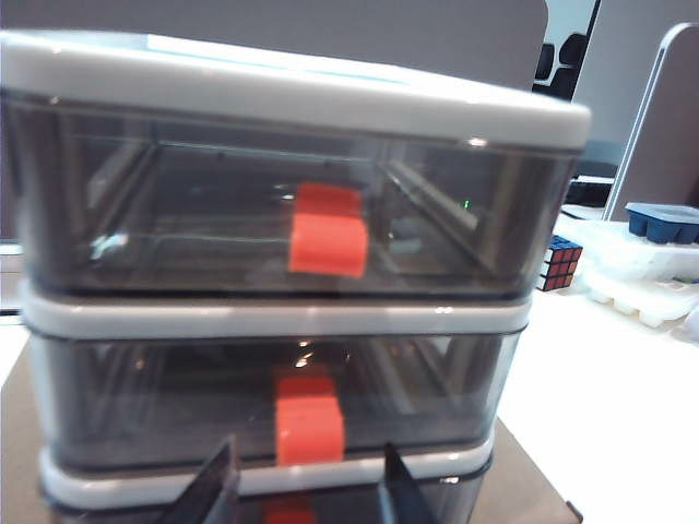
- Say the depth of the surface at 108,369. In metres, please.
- 0.123 metres.
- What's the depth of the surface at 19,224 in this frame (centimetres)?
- 11.3 centimetres.
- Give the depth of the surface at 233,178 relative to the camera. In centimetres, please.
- 11.3 centimetres.
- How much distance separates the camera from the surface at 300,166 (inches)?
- 4.6 inches.
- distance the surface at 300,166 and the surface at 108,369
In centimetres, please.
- 6.9 centimetres.
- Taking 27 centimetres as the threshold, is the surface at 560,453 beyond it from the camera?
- Yes.
